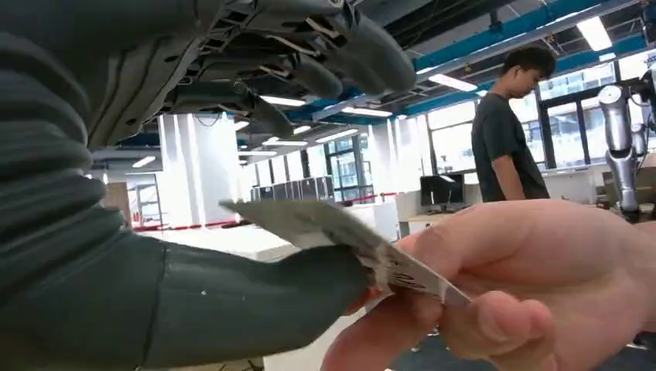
In this image, the depth of the surface at [620, 122] is roughly 4.5 ft.
